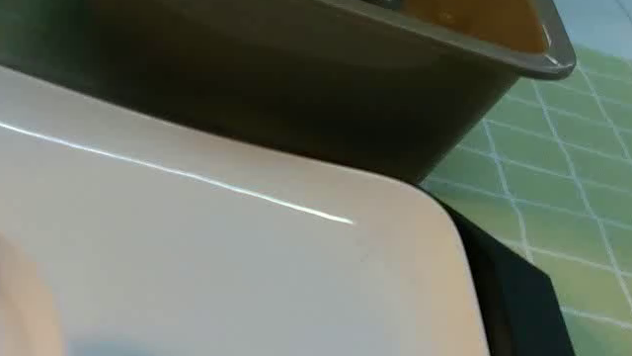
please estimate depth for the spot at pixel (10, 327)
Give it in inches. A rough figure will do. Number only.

11

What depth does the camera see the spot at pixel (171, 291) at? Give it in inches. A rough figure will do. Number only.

12

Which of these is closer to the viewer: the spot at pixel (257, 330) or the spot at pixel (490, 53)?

spot at pixel (257, 330)

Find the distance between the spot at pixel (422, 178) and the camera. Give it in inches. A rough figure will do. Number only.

17

